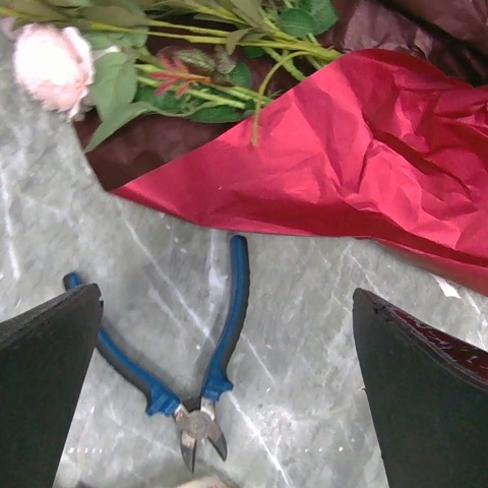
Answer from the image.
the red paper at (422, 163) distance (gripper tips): 8.7 inches.
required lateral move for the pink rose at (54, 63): Left.
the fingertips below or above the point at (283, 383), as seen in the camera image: Above.
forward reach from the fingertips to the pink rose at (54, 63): 6.3 inches.
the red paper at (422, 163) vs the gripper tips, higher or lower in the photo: Higher.
